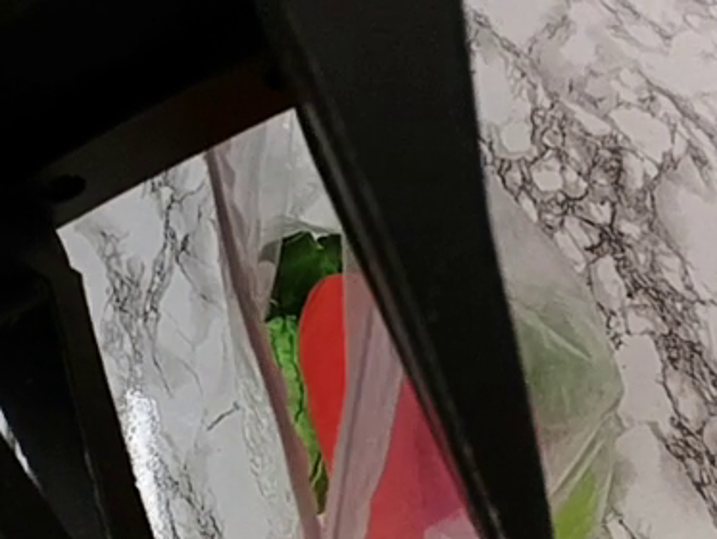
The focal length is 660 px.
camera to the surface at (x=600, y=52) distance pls around 20.7 inches
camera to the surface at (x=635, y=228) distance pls around 16.8 inches
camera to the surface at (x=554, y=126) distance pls around 19.0 inches
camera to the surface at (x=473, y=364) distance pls around 2.0 inches
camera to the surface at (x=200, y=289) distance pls around 17.0 inches
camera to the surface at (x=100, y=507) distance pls around 2.8 inches
